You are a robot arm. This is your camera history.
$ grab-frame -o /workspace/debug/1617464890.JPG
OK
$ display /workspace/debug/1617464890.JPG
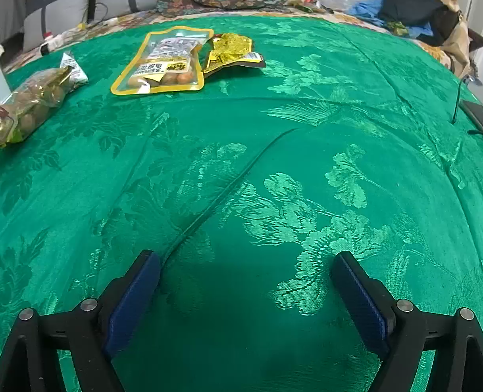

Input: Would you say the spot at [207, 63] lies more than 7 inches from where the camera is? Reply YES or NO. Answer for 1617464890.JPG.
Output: YES.
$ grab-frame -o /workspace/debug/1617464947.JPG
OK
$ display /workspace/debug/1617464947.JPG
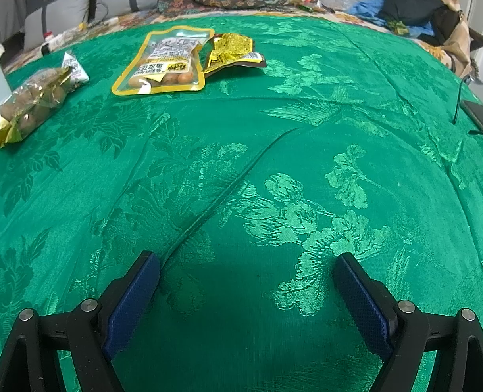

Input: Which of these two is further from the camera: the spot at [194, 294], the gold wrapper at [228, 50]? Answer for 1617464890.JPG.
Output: The gold wrapper at [228, 50].
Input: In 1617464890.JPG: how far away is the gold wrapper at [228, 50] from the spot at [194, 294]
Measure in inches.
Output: Approximately 10.1 inches.
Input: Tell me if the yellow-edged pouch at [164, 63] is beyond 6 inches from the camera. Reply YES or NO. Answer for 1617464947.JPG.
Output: YES.
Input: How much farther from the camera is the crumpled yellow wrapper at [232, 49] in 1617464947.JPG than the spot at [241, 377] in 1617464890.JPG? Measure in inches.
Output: 6.4 inches.
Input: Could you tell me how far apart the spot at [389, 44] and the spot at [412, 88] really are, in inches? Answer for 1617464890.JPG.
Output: Approximately 8.3 inches.
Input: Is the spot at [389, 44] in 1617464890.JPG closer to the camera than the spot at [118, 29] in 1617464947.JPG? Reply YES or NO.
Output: YES.
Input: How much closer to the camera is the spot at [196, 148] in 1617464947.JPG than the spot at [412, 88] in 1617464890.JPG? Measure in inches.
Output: 2.7 inches.
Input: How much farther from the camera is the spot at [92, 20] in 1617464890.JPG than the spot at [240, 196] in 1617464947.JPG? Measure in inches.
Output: 29.1 inches.
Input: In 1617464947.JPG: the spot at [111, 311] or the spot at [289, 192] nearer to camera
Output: The spot at [111, 311].
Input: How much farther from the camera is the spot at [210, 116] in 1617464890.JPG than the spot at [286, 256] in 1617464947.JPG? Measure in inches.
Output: 2.7 inches.
